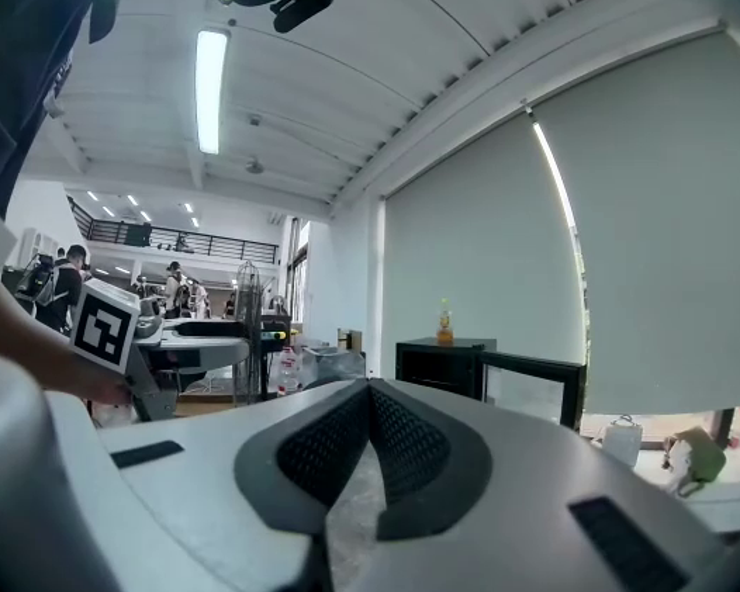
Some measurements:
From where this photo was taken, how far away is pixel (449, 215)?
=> ~5.2ft
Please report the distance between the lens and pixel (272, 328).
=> ~3.4ft
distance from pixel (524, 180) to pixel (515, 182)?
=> ~0.2ft
